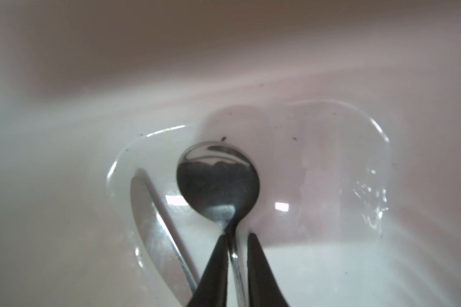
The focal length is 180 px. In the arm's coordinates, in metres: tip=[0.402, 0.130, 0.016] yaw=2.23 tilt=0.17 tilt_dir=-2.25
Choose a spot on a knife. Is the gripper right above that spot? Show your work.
Knife: pixel (156, 230)
Spot straight below the gripper: (235, 245)
Error right in the picture ≈ -0.042 m
Error up in the picture ≈ 0.006 m
Picture right, in the arm's axes = (cos(yaw), sin(yaw)) = (cos(2.23), sin(2.23)) = (-0.612, 0.790)
Picture up, in the arm's axes = (-sin(yaw), cos(yaw)) = (-0.790, -0.612)
Move = error right * picture right + error up * picture up = -0.042 * (-0.612, 0.790) + 0.006 * (-0.790, -0.612) = (0.021, -0.037) m
Goal = tip + move = (0.402, 0.130) + (0.021, -0.037) = (0.423, 0.093) m
Length of the move = sqrt(0.021^2 + (-0.037)^2) = 0.043 m
Lined up (within 0.02 m)? 0.043 >= 0.02, so no
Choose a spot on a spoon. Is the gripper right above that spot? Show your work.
Spoon: pixel (218, 181)
Spot straight below the gripper: (235, 245)
Error right in the picture ≈ -0.008 m
Error up in the picture ≈ 0.038 m
Picture right, in the arm's axes = (cos(yaw), sin(yaw)) = (cos(2.23), sin(2.23)) = (-0.612, 0.790)
Picture up, in the arm's axes = (-sin(yaw), cos(yaw)) = (-0.790, -0.612)
Move = error right * picture right + error up * picture up = -0.008 * (-0.612, 0.790) + 0.038 * (-0.790, -0.612) = (-0.025, -0.030) m
Goal = tip + move = (0.402, 0.130) + (-0.025, -0.030) = (0.377, 0.100) m
Length of the move = sqrt((-0.025)^2 + (-0.030)^2) = 0.039 m
Lined up (within 0.02 m)? 0.039 >= 0.02, so no
